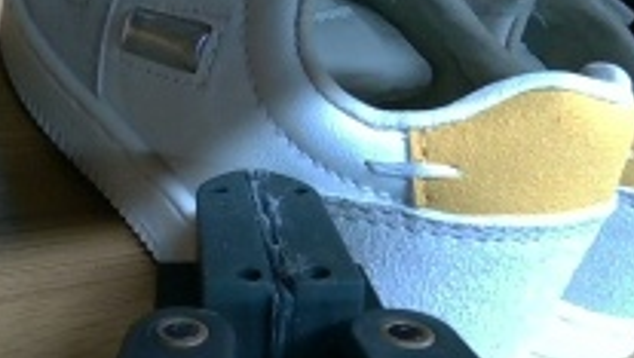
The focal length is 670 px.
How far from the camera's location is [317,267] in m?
0.08

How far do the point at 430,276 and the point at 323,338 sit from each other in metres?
0.04

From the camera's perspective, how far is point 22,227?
5.05 inches

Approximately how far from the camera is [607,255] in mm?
162

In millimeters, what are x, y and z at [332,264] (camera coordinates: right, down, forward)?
(2, 11, 85)

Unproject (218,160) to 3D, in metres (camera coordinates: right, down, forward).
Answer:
(-0.017, -0.003, 0.113)

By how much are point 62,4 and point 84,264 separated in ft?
0.20

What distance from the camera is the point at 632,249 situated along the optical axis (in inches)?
6.36

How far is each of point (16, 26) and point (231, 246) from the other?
9.7 cm

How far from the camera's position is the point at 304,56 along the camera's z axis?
112 millimetres

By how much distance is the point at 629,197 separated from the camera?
0.521ft

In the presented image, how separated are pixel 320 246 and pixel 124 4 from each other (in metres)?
0.07

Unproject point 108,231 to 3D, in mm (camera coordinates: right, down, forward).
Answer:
(-45, 11, 139)

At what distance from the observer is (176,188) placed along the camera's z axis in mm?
118

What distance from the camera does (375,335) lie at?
0.241ft

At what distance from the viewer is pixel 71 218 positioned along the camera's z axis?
5.37 inches
